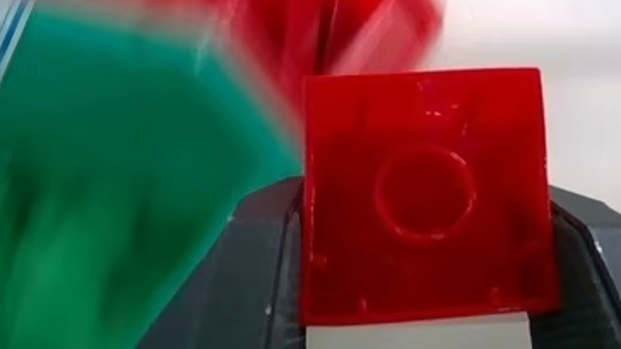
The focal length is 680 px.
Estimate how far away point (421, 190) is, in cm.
9.3
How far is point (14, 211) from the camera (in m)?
0.210
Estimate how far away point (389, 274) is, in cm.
9.1
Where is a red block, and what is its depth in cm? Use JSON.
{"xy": [423, 195], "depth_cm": 9.3}
